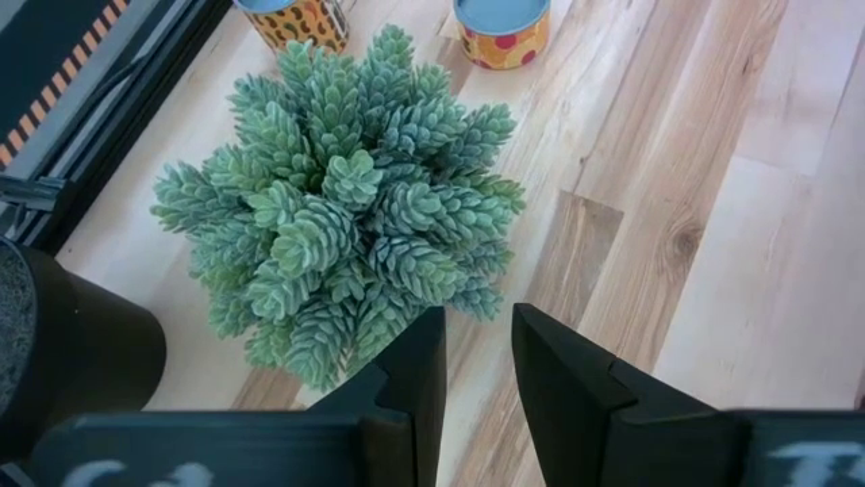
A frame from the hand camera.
To get the tool pointing straight at the small blue-green plant seen at <343, 222>, which way do I go and by how much? (in centimetres) Roughly is fine.
=> left 4, then up 1
gripper pushed 6 cm where it points... still short of the small blue-green plant seen at <343, 222>? True or false?
=> False.
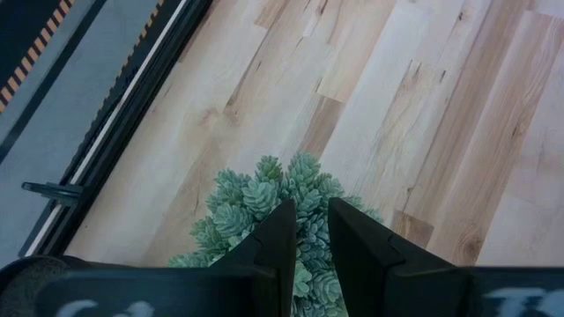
gripper pushed 4 cm where it points... still short of the succulent seen at <263, 198>? True or false?
=> True.
